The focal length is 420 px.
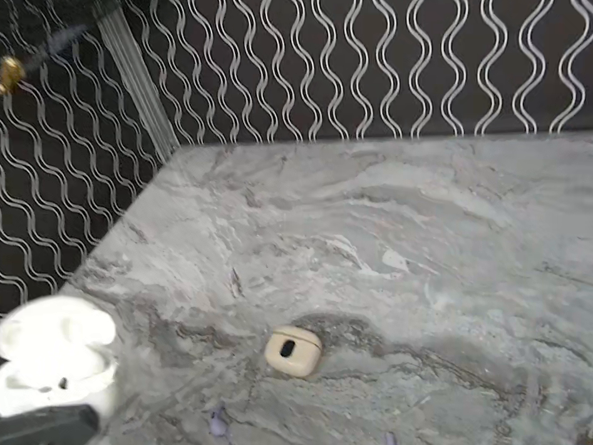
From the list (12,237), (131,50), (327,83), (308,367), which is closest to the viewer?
(308,367)

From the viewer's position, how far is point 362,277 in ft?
1.636

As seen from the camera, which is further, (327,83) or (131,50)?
(131,50)

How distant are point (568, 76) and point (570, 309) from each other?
11.91 inches

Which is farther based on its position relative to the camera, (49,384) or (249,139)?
(249,139)

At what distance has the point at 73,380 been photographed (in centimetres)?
14.4

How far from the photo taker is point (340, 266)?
51.7cm

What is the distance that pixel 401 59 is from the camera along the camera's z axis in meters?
0.647

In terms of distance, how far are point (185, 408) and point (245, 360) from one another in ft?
0.259

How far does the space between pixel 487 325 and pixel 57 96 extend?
0.671 meters

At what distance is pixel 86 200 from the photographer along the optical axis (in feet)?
2.329

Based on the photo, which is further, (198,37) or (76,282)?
(198,37)

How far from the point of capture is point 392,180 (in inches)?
24.07

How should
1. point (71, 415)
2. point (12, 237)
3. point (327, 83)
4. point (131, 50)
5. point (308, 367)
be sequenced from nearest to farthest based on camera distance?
point (71, 415) < point (308, 367) < point (12, 237) < point (327, 83) < point (131, 50)

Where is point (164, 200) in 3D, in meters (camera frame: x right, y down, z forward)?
(-0.235, -0.036, 0.710)

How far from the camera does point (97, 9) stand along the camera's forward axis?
24.41 inches

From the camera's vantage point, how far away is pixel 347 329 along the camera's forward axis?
45.1cm

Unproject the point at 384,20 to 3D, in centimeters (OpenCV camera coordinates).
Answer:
(11.0, -25.5, 62.1)

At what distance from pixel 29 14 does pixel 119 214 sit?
35.5 cm

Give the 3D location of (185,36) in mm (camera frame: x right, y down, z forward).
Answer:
(-198, -307, 724)

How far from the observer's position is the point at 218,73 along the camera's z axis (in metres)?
0.751

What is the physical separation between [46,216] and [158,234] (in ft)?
0.650

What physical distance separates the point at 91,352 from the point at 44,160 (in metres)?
0.598
